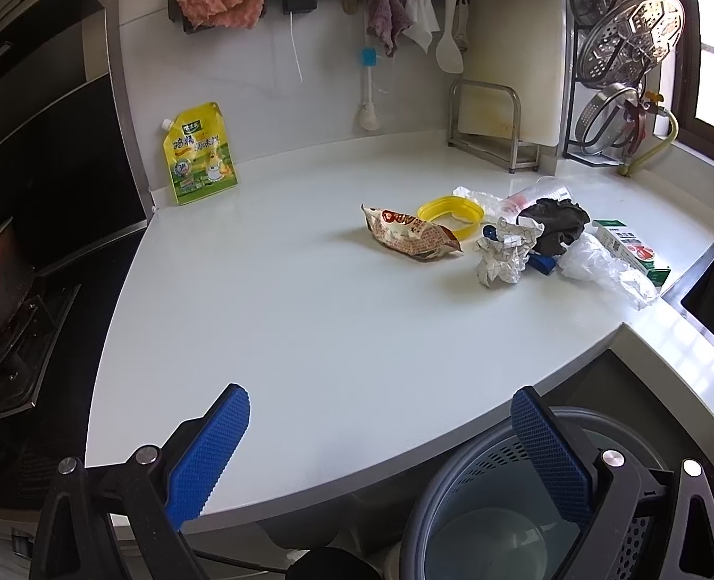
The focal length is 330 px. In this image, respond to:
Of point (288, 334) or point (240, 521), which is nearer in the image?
point (240, 521)

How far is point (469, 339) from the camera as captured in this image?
242 millimetres

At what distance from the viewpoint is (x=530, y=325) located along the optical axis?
24.6cm

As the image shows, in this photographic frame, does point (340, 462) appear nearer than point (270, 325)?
Yes

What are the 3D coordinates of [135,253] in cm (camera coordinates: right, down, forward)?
(-34.5, -5.8, 41.9)

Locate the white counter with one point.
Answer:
[301, 313]

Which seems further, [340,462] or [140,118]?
[140,118]

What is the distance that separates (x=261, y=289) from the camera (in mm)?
316

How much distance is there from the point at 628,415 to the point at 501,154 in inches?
20.31

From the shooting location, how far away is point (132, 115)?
440 mm

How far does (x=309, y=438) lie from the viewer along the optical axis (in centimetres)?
18.9

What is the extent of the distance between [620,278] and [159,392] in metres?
0.40

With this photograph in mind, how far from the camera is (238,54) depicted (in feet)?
1.50

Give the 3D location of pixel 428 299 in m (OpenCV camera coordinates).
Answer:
(0.063, 0.008, 0.283)

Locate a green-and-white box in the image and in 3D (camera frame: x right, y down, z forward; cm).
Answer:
(633, 249), at (32.5, -5.0, 28.0)

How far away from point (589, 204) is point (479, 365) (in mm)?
421

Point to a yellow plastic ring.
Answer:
(452, 208)

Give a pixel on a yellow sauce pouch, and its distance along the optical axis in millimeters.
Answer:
(200, 156), 526 millimeters

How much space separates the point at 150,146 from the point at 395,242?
0.52 meters

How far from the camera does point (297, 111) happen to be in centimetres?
56.9

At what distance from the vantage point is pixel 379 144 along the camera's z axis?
0.66 m

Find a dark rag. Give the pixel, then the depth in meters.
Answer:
(559, 223), 0.279 meters

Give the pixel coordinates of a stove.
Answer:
(33, 357)
